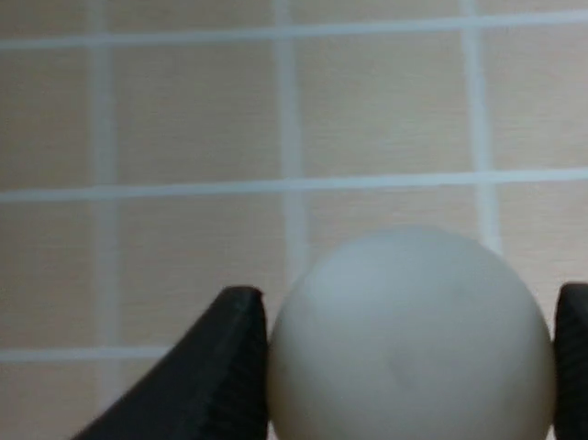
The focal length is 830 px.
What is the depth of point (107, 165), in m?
0.207
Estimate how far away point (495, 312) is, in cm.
10.5
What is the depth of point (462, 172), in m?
0.201
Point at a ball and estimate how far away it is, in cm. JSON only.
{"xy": [410, 340], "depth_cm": 10.0}
